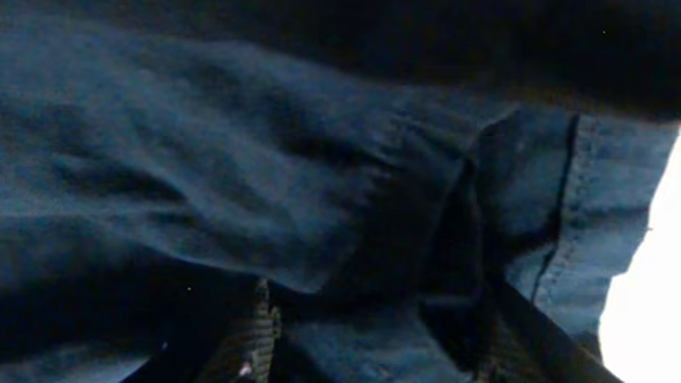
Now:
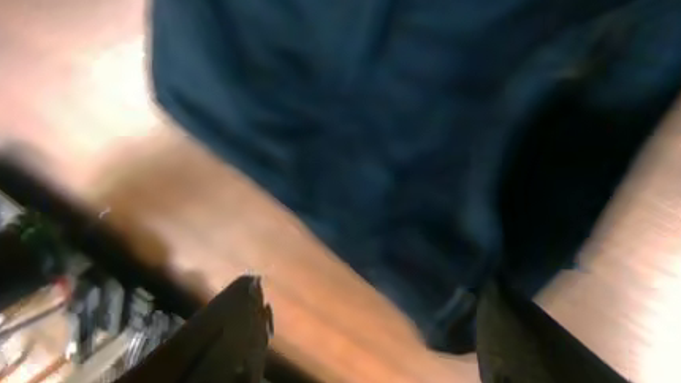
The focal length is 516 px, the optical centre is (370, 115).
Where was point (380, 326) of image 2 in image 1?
out of view
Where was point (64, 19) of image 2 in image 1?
out of view
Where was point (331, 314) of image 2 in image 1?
out of view
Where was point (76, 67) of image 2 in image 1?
out of view
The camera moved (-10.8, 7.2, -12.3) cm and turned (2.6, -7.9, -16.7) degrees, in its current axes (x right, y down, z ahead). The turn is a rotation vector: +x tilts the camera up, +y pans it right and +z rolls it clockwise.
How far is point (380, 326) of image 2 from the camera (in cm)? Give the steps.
Same point in image 1: out of view, so can't triangulate
Depth by eye ≈ 33.7 cm
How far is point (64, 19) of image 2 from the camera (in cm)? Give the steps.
Same point in image 1: out of view, so can't triangulate
Depth by eye ≈ 37.9 cm
